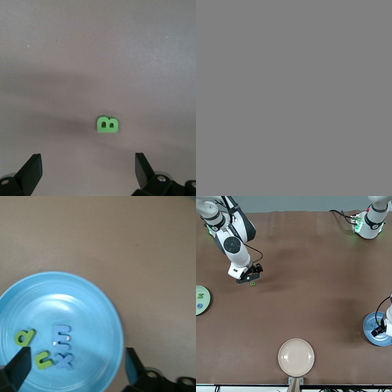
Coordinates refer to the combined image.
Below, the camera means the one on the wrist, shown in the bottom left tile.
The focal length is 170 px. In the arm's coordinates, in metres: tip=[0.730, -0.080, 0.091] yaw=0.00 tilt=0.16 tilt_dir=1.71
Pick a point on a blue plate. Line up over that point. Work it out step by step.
Blue plate: at (58, 301)
Spot straight below the gripper: (83, 339)
Error right in the picture: about -0.038 m
Error up in the picture: about 0.059 m
Picture right, in the arm's axes = (cos(yaw), sin(yaw)) = (cos(0.00), sin(0.00)) = (1.000, 0.000)
Picture up, in the arm's axes = (-sin(yaw), cos(yaw)) = (0.000, 1.000)
Move = error right * picture right + error up * picture up = -0.038 * (1.000, 0.000) + 0.059 * (0.000, 1.000) = (-0.038, 0.059) m
Target = tip + move = (0.730, -0.080) + (-0.038, 0.059) = (0.692, -0.021) m
Distance to move = sqrt((-0.038)^2 + 0.059^2) = 0.070 m
Lined up before moving (within 0.02 m)? 0.070 >= 0.02, so no
